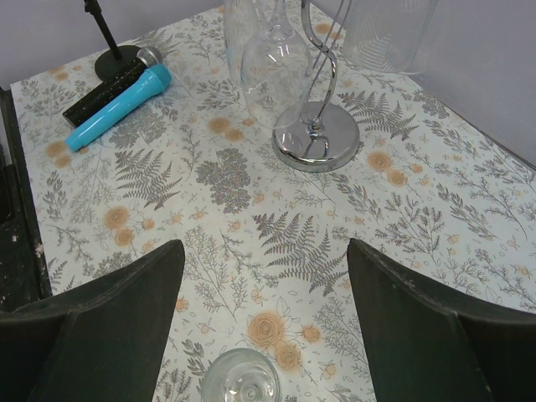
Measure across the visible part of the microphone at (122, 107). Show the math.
Real size ≈ 23.0 cm
Edges: (72, 150), (166, 70)
Size in pixels = √((166 − 72)² + (150 − 70)²) = 123 px
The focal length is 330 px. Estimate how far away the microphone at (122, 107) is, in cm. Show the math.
Depth = focal length × real size / size in pixels = 330 × 23.0 / 123 = 61.7 cm
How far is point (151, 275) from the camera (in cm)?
10.8
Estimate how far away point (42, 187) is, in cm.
55.4
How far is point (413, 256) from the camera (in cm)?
44.4
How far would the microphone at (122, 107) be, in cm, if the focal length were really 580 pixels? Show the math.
Depth = focal length × real size / size in pixels = 580 × 23.0 / 123 = 108.5 cm
